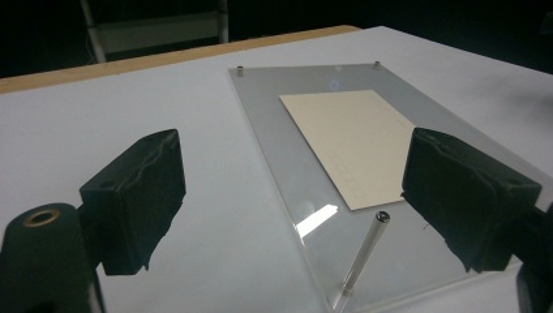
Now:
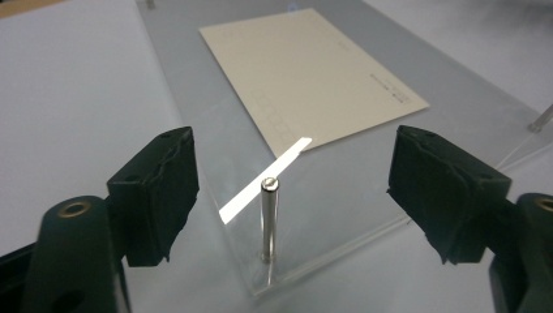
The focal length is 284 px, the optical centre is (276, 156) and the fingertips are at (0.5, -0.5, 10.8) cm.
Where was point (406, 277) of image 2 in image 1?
out of view
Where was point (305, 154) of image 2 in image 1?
[376, 208]
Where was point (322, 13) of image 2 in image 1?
[381, 94]
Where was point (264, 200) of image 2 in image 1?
[374, 229]
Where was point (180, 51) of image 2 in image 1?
[265, 112]
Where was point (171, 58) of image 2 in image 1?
[258, 116]
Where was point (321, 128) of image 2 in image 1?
[387, 189]
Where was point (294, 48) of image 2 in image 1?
[359, 120]
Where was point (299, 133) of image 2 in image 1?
[368, 190]
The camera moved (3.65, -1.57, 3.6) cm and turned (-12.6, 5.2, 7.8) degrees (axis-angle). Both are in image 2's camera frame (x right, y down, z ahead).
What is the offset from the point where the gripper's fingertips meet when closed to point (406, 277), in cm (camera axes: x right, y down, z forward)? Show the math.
Match in image 1: out of view, so can't triangulate
Estimated depth ≈ 13.8 cm
Right of the camera = (x − centre x) × depth / focal length = (406 − 276) × 13.8 / 284 = 6.3 cm
Down from the camera = (y − centre y) × depth / focal length = (277 − 156) × 13.8 / 284 = 5.9 cm
Offset = (right, down, depth) − fingertips = (6.3, 5.9, 13.8) − (0.5, -0.5, 10.8) = (5.8, 6.4, 3.0) cm
Between the fingers? no
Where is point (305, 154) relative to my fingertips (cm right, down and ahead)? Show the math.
Match in image 1: (376, 208)
Lens distortion: small
With the camera's turn undone = (376, 208) rotated by (12.6, -5.2, -7.8) degrees = (349, 133)
Parallax in x = 349 − 305 = 44 px
Pixels from centre = 349 − 276 = 73 px
Depth = (focal length × move right − pixels from centre × move ahead) / parallax = (284 × 3.65 − 73 × 3.6) / 44 = (1036.6 − 262.8) / 44 = 773.8 / 44 = 17.6 cm
Right of the camera = (x − centre x) × depth / focal length = (305 − 276) × 17.6 / 284 = 1.8 cm
Down from the camera = (y − centre y) × depth / focal length = (154 − 156) × 17.6 / 284 = -0.1 cm
Offset = (right, down, depth) − fingertips = (1.8, -0.1, 17.6) − (0.5, -0.5, 10.8) = (1.3, 0.4, 6.8) cm
Between the fingers? no
